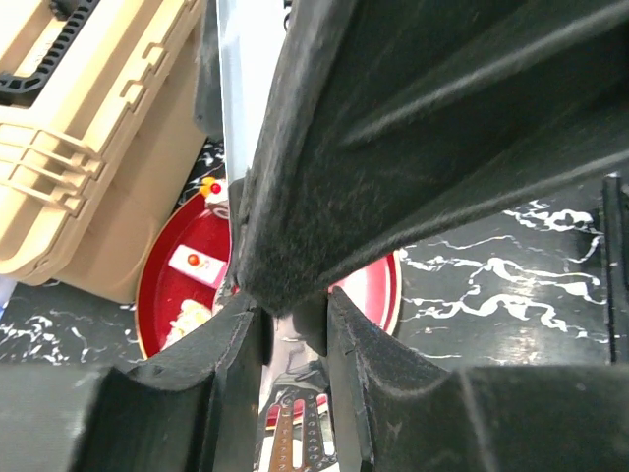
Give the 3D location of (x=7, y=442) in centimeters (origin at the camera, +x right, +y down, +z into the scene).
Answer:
(-2.2, 1.5, 2.9)

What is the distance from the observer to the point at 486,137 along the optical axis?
69mm

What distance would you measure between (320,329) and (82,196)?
0.322 meters

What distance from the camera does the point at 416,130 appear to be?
0.065 m

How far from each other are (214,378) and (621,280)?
0.479 metres

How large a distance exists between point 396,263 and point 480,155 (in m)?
0.388

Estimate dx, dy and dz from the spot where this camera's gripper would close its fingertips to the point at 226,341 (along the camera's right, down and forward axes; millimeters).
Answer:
(-12, 4, -59)

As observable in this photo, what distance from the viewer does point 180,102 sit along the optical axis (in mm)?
510

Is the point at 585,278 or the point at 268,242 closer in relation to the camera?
the point at 268,242

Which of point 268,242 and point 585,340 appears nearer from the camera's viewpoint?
point 268,242

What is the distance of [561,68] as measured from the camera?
6.4 cm

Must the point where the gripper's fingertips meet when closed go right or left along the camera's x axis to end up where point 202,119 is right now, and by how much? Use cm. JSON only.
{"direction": "left", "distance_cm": 3.1}

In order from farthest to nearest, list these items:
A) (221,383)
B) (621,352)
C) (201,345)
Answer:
(621,352), (201,345), (221,383)

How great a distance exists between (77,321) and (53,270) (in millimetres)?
189

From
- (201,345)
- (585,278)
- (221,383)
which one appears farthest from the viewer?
(585,278)

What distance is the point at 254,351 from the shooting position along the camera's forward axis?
105 millimetres

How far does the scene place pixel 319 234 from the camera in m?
0.072

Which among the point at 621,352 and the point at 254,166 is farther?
the point at 621,352

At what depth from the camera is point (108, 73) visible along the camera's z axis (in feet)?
1.298

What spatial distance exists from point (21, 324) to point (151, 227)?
223 mm

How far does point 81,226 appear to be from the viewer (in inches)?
14.75

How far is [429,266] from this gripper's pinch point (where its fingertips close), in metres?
0.346

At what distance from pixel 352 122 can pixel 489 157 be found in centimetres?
2.7

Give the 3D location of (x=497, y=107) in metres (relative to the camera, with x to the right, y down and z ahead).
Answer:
(0.028, -0.020, 0.066)

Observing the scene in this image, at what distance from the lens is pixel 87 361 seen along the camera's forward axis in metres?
0.496

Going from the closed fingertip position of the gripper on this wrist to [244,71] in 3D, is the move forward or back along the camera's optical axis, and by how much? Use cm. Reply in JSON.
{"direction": "back", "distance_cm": 2.4}

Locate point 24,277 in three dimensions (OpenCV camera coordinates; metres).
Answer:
(-0.246, 0.035, 0.349)
